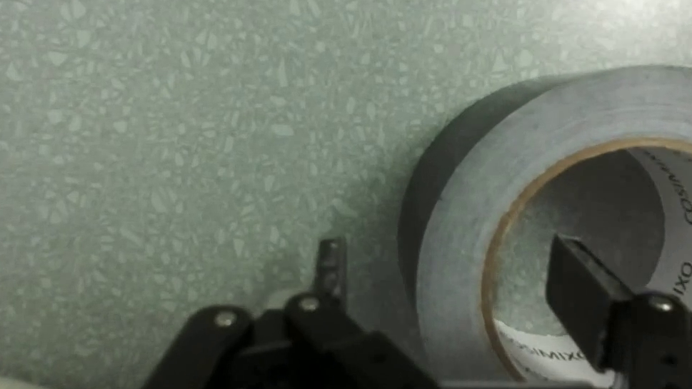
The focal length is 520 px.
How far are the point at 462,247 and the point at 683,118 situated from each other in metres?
0.063

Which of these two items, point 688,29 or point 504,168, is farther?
point 688,29

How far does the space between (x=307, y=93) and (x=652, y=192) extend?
126mm

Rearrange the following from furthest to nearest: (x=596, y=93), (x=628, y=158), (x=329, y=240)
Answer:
(x=628, y=158), (x=329, y=240), (x=596, y=93)

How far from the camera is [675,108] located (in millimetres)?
129

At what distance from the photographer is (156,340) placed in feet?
0.656

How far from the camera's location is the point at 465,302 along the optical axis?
142mm

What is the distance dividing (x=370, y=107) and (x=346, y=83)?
0.47 inches

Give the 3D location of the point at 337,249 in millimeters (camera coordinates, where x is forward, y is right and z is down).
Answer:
(151, -2, 16)

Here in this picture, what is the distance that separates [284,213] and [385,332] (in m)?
0.060

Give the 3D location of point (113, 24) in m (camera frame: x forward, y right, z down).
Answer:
(0.179, -0.079, -0.058)

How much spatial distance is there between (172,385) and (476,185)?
8.5 cm

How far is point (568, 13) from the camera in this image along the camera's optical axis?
6.93 inches

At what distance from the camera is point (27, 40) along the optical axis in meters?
0.180

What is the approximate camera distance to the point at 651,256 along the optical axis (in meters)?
0.188

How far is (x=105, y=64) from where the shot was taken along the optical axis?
181 millimetres

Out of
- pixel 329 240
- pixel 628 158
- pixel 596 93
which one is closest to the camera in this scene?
pixel 596 93

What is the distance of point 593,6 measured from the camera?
175 millimetres

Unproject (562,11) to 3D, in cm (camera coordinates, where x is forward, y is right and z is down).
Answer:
(17.6, 7.2, -6.1)

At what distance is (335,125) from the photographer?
18.4 centimetres

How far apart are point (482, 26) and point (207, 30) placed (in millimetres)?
93

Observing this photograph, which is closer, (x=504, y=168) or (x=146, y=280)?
(x=504, y=168)

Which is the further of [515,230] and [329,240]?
[515,230]
